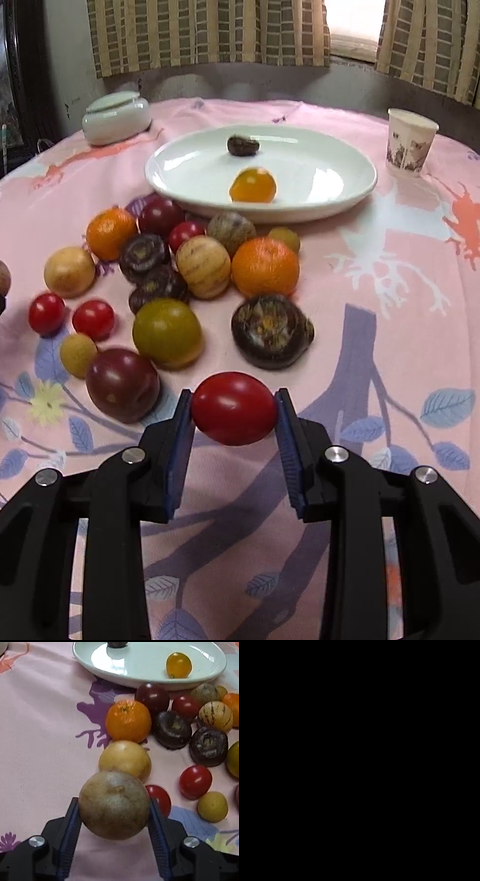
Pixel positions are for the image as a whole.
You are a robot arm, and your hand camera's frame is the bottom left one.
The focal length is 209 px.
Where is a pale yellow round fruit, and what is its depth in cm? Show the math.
Location: (125, 760)
Edges: (102, 753), (151, 764)
Size in the image = √((151 - 102)² + (764 - 753)²) = 50 px
True size ≈ 4.4 cm
Depth = focal length × true size / size in the image = 209 × 4.4 / 50 = 18.4 cm
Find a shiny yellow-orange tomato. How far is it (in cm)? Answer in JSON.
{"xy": [178, 665], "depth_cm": 25.9}
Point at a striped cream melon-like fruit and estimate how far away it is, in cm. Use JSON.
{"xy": [214, 717], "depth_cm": 19.7}
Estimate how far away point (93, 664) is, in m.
0.311
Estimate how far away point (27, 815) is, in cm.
16.9
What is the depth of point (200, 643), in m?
0.343
